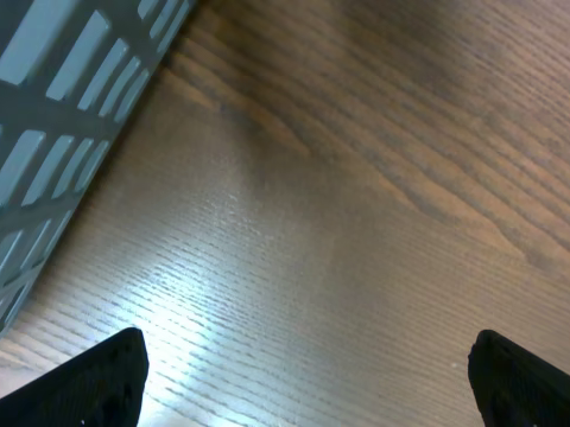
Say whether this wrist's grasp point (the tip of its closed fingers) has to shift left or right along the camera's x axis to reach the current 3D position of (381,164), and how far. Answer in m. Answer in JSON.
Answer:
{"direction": "right", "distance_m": 0.056}

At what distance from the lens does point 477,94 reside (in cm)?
23.7

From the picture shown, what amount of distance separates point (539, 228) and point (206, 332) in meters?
0.226

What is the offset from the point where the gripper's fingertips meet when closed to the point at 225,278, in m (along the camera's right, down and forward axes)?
(-0.040, 0.005, 0.141)

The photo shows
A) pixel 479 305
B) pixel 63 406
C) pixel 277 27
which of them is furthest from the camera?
pixel 479 305

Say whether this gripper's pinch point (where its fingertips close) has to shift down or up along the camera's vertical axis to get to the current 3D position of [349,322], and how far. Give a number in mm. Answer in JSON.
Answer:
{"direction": "down", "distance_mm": 35}

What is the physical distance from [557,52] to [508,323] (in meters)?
0.180

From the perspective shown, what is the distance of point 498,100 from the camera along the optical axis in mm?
238

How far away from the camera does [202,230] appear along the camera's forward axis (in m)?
0.233

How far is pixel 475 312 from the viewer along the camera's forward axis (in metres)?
0.248

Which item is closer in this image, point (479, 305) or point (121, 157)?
point (121, 157)

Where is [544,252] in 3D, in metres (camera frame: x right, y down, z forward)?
(0.174, 0.026, 0.247)

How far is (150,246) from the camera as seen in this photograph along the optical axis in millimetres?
232

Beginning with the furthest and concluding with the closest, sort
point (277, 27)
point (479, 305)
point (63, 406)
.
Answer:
point (479, 305) → point (277, 27) → point (63, 406)

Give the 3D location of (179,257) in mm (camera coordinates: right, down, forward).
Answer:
(-62, 27, 233)

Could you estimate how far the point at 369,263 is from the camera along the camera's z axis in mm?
241

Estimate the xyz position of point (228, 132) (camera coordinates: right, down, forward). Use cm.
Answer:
(-3.3, -4.8, 22.9)

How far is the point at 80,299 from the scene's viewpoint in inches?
9.13

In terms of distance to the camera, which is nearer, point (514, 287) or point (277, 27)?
point (277, 27)

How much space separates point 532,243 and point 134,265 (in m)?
0.254

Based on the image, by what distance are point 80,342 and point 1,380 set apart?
1.95 inches

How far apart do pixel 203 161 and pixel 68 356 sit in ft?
0.463

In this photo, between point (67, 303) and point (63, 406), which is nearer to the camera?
point (63, 406)

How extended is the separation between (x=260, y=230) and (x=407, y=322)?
4.41 inches

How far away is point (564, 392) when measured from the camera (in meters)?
0.061

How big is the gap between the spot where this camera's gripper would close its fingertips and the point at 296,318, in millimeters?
149

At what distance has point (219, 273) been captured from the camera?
0.235 metres
